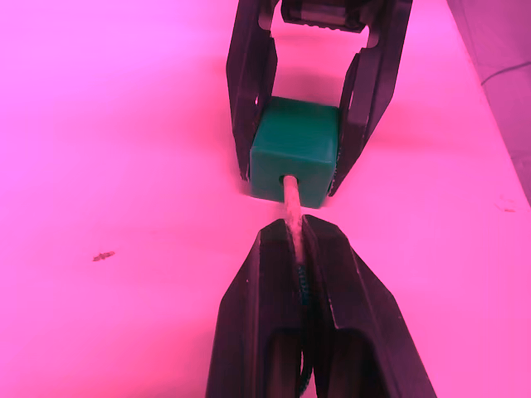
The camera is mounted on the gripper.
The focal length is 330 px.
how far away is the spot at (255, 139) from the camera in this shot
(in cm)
10.8
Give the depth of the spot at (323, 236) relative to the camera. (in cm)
7.8
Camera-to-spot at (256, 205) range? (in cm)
12.6
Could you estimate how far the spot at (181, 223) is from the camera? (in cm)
12.1
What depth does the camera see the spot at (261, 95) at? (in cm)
11.1
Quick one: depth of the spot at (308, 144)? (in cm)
10.8
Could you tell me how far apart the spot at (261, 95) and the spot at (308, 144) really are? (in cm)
2.4
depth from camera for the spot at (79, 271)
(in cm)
11.1
